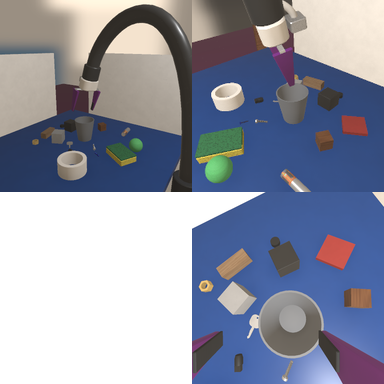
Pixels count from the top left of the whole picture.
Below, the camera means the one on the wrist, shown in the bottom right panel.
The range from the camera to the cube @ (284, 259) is 0.233 meters.
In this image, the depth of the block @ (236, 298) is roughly 0.226 meters.
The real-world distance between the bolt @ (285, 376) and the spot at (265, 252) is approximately 0.272 meters.
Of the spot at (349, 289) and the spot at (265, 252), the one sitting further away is the spot at (265, 252).
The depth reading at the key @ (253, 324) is 0.258 meters.
